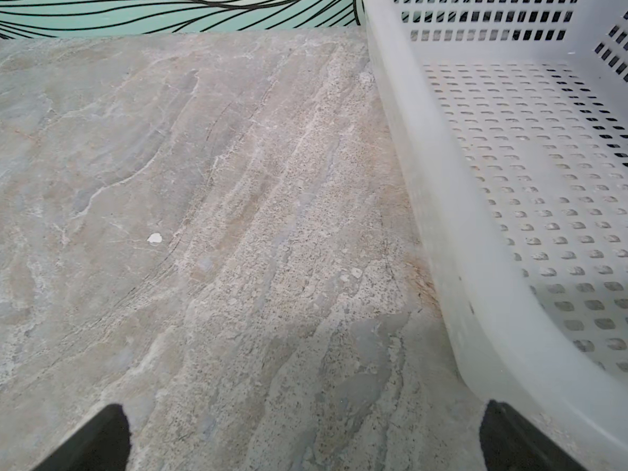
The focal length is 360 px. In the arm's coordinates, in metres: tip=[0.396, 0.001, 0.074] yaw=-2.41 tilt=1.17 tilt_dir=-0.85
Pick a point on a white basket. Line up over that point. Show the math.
White basket: at (584, 41)
Spot straight below the gripper: (294, 467)
Gap right in the picture ~ 0.261 m
Gap up in the picture ~ 0.299 m
Picture right, in the arm's axes = (cos(yaw), sin(yaw)) = (cos(-2.41), sin(-2.41)) = (-0.744, -0.668)
Picture up, in the arm's axes = (-sin(yaw), cos(yaw)) = (0.668, -0.744)
Move = gap right * picture right + gap up * picture up = 0.261 * (-0.744, -0.668) + 0.299 * (0.668, -0.744) = (0.006, -0.397) m
Target = tip + move = (0.396, 0.001) + (0.006, -0.397) = (0.402, -0.396) m
Length of the move = sqrt(0.006**2 + (-0.397)**2) = 0.397 m
Lined up to begin with (within 0.02 m)? 0.397 >= 0.02, so no
